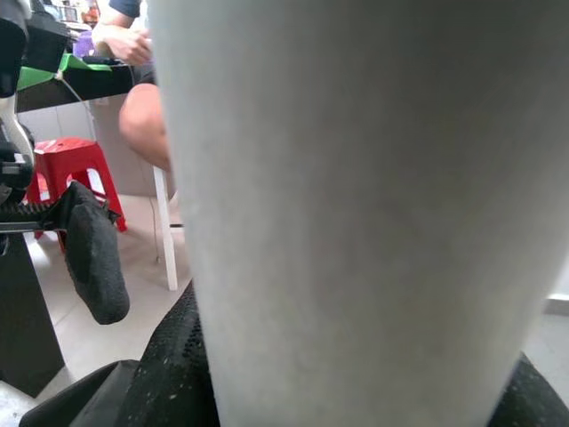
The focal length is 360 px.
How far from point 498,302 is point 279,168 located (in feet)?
0.127

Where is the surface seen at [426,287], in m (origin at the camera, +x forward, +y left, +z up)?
(0.052, -0.020, -0.011)

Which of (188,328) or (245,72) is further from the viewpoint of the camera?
(188,328)

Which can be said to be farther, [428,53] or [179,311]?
[179,311]

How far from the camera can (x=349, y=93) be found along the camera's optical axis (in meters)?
0.045

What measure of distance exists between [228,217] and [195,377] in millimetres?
30

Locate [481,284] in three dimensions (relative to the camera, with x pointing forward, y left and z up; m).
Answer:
(0.053, -0.029, -0.011)

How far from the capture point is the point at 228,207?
54 millimetres

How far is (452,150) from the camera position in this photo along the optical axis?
0.046m

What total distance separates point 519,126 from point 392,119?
0.016 meters

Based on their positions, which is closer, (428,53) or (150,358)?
(428,53)

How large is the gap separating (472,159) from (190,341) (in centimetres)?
5.5

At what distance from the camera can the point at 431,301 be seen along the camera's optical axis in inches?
2.09

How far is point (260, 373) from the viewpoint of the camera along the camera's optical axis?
0.204 ft

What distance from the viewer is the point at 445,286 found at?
0.172 feet

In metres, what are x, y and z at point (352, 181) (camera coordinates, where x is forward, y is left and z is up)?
(0.048, -0.009, 0.004)

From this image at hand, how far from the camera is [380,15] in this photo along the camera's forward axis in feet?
0.135

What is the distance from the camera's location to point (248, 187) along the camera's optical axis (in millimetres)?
52

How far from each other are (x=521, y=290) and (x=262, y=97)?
4.8cm

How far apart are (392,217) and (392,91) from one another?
0.054 feet

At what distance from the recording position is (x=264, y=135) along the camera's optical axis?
4.9cm
